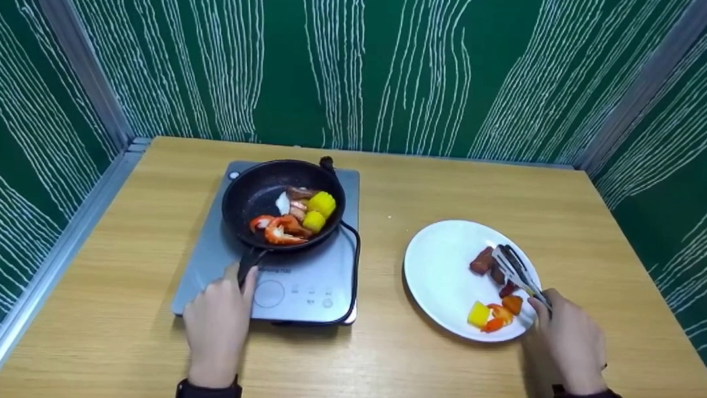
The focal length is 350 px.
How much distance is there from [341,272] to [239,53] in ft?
1.629

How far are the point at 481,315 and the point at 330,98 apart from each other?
1.815ft

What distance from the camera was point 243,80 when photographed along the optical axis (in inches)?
30.51

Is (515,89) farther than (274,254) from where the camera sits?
Yes

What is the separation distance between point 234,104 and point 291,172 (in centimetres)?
26.5

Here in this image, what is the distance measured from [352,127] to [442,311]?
0.493 metres

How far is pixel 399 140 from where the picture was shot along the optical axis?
905 millimetres

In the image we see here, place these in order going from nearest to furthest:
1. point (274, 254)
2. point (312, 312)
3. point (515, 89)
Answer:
point (312, 312) < point (274, 254) < point (515, 89)

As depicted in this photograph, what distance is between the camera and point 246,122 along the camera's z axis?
0.863m

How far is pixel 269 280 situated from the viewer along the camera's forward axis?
0.565 m

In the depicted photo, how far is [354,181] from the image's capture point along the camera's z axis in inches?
29.01

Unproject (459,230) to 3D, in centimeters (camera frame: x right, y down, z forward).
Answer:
(21.3, 6.2, 69.0)

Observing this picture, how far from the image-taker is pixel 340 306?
1.773 feet

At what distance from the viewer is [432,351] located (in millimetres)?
553

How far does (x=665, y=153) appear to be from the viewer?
2.409ft

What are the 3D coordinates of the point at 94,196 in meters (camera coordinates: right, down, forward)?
(-0.564, -0.006, 0.767)

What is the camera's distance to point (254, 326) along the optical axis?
1.817ft

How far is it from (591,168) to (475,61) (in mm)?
436

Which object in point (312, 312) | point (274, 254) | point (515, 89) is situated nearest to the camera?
point (312, 312)

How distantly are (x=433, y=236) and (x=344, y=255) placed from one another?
0.185 meters

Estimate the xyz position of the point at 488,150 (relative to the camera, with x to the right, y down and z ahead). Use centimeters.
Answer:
(36.2, -12.9, 92.6)
